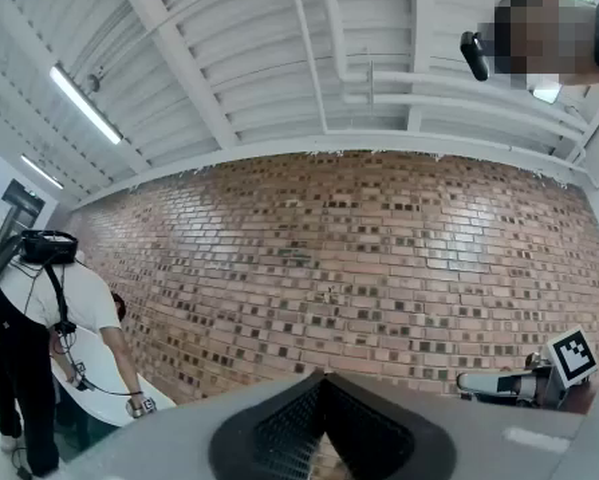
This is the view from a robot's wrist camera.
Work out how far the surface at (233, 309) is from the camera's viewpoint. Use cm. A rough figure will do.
The camera is 109 cm from the surface at (233, 309).
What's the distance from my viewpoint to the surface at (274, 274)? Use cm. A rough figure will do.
114 cm.
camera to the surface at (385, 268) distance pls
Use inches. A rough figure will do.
The camera is 38 in from the surface at (385, 268).
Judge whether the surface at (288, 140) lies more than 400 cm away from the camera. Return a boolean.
false
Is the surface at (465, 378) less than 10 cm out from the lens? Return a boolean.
false
